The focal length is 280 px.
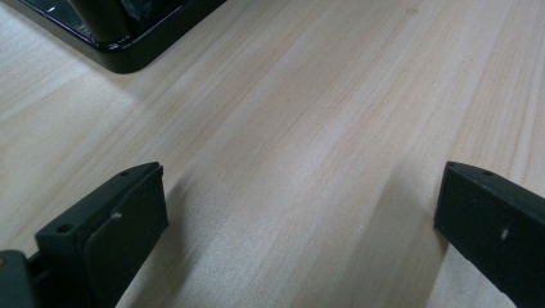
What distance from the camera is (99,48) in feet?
0.382

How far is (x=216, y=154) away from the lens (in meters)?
0.108

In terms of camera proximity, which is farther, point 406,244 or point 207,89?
point 207,89

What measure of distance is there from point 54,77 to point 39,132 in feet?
0.095

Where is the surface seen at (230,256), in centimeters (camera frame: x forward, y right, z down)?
(9.2, -1.4, 3.4)

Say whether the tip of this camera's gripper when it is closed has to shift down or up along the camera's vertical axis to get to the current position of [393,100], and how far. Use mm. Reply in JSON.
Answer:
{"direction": "up", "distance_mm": 31}

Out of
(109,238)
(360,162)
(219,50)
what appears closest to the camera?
(109,238)

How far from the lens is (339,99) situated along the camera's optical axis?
0.121 metres

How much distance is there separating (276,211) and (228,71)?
0.068 metres

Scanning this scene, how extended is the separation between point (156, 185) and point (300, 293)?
55mm

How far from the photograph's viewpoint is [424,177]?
105mm

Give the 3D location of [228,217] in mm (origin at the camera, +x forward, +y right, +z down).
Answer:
(97, -16, 22)

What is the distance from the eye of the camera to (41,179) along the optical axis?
10.2cm

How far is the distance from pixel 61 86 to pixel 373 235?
0.467 feet

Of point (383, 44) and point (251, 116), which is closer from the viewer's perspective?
point (251, 116)

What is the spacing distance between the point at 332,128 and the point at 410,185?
37 mm

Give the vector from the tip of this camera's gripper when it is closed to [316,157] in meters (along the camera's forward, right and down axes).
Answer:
(-0.005, 0.007, -0.006)

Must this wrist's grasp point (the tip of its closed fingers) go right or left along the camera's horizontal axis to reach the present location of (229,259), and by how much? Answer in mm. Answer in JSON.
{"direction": "left", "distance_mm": 24}

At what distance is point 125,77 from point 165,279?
0.289 ft

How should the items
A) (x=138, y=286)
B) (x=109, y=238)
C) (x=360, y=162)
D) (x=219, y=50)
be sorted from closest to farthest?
(x=109, y=238) → (x=138, y=286) → (x=360, y=162) → (x=219, y=50)

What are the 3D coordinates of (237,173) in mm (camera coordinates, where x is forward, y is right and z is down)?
(105, -13, 7)

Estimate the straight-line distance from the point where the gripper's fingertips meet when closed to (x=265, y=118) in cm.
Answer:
2.6

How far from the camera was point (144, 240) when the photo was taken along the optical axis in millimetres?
74

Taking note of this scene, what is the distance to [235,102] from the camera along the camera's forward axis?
11.9 centimetres

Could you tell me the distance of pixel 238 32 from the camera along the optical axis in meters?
0.138

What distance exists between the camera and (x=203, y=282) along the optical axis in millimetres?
88

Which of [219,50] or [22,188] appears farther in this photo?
[219,50]
